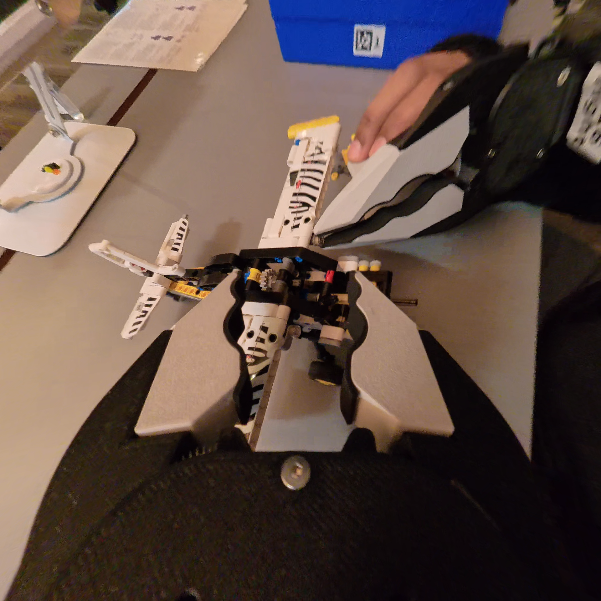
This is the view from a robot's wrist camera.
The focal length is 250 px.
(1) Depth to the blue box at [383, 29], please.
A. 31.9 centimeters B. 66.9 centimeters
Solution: A
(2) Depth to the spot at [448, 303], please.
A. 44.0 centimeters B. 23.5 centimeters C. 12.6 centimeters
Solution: B
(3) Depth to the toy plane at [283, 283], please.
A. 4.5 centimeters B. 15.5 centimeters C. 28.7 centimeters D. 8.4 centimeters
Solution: B
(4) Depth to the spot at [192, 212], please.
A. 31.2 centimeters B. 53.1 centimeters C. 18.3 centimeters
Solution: A
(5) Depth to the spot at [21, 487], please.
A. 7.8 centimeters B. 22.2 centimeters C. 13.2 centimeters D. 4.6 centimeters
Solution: B
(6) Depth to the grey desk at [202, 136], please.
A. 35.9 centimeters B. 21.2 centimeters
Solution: A
